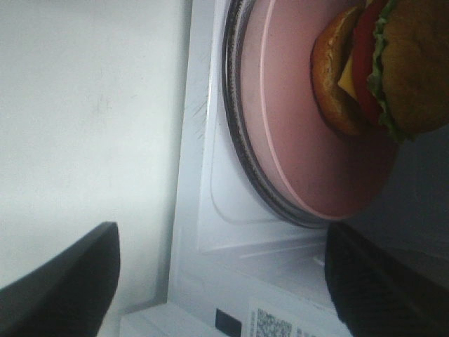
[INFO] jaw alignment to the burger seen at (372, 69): Right 10.4 cm and up 4.0 cm
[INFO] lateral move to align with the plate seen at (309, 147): Right 7.1 cm
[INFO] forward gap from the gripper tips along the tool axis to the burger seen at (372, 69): 14.2 cm
